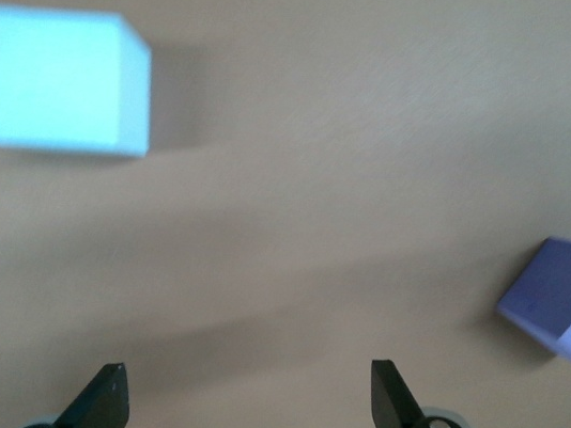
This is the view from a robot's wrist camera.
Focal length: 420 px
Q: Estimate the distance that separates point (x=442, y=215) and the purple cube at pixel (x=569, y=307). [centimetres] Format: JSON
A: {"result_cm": 8.6}
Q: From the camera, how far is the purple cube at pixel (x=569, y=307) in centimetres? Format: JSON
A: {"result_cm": 22.8}
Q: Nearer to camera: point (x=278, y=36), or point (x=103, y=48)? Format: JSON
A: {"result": "point (x=103, y=48)"}
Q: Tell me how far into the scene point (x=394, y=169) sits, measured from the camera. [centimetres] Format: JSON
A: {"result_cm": 26.5}
